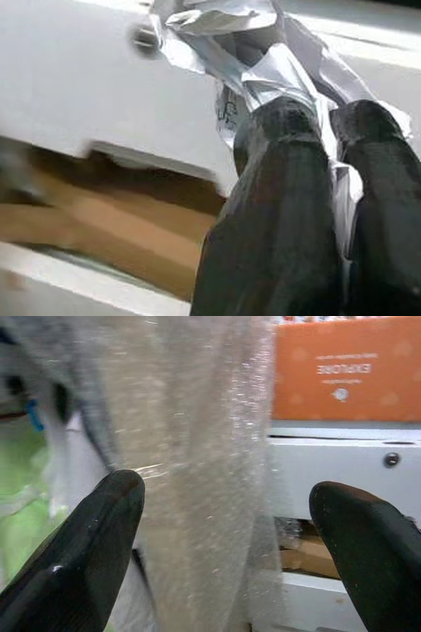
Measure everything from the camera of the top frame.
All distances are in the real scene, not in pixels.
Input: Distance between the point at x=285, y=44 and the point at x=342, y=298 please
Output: The real-world distance between the point at x=285, y=44 and the point at x=342, y=298 is approximately 5.6cm.
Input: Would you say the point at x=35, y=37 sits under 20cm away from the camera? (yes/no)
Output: No
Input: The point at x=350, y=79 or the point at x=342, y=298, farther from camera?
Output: Of the point at x=350, y=79 and the point at x=342, y=298, the camera is farther from the point at x=350, y=79.
